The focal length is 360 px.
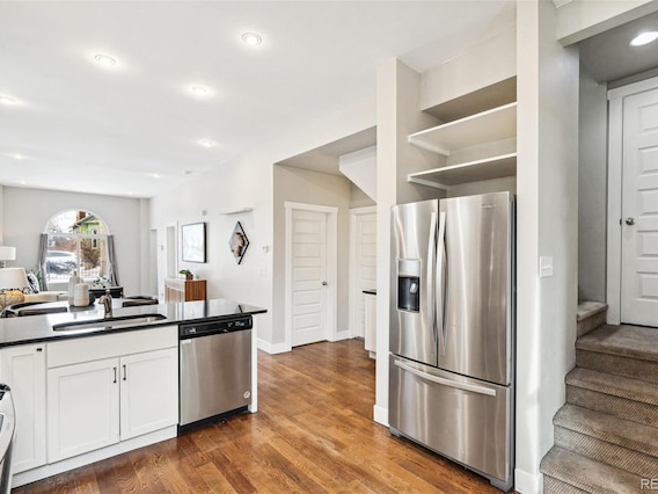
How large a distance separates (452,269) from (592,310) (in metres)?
1.38

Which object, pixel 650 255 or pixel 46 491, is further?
pixel 650 255

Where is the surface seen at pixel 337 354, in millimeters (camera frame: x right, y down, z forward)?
(122, 1440, 4816)

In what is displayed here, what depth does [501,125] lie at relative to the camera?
260cm

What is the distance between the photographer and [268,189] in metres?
5.04

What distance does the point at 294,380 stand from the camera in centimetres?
386

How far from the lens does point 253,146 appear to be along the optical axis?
17.6 ft

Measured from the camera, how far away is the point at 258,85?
3.41 metres

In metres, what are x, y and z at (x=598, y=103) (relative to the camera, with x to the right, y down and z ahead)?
(2.37, -1.26, 3.05)

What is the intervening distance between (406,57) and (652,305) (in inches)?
111

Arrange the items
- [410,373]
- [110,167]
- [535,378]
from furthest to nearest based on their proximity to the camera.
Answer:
[110,167] > [410,373] > [535,378]

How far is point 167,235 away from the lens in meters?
9.15

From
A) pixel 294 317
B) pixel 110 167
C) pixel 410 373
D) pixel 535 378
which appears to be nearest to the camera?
pixel 535 378

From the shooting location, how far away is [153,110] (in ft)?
13.3

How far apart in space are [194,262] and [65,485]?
216 inches

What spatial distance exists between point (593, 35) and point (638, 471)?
2.57 m

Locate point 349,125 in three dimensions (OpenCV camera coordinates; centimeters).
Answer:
(22, -129, 380)

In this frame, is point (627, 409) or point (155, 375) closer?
point (627, 409)

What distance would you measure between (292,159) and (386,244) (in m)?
2.34

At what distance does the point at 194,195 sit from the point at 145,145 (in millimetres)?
2190

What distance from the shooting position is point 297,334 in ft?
17.0

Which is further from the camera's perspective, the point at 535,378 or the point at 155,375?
the point at 155,375

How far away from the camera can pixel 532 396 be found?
1986mm
